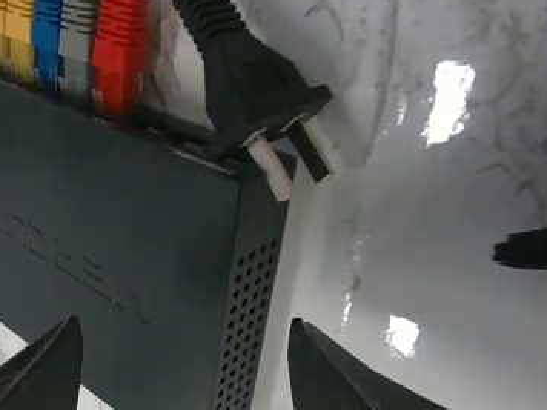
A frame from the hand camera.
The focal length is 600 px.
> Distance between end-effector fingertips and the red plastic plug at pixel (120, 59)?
77 millimeters
